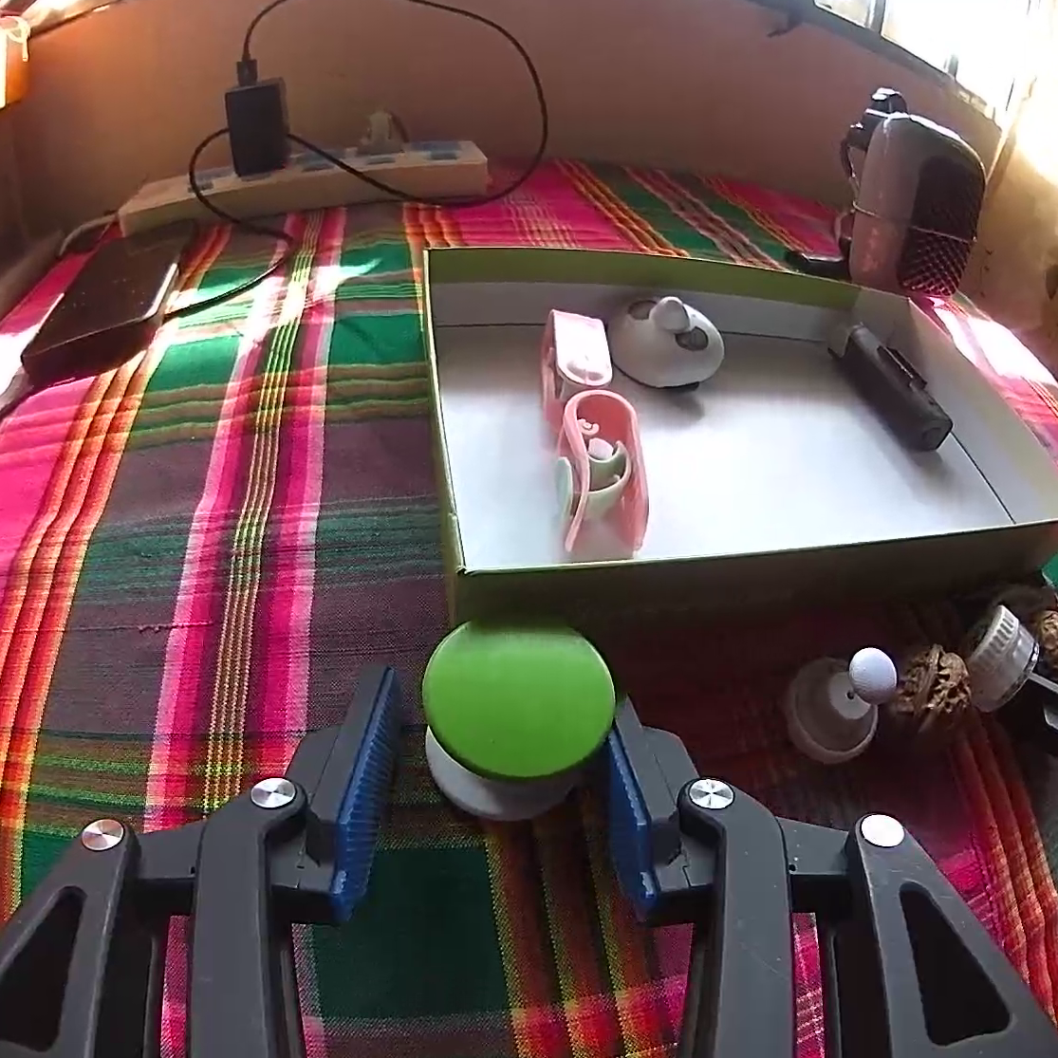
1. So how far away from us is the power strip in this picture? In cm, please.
32.2 centimetres.
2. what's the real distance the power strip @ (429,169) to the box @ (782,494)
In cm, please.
29.8 centimetres.
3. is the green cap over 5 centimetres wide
No.
